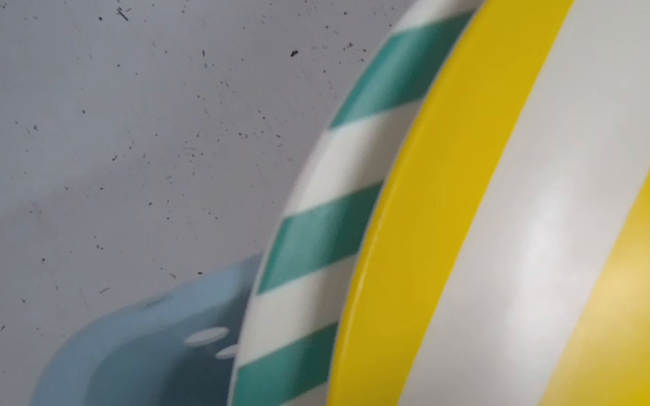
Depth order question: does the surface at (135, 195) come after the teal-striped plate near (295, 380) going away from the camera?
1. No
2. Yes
2
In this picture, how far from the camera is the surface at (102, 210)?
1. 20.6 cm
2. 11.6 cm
1
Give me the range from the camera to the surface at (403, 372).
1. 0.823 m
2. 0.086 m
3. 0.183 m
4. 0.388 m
2
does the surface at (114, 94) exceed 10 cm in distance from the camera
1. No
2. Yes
2
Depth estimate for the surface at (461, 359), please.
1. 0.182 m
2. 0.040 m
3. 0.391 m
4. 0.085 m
4
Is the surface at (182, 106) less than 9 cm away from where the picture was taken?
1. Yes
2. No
2
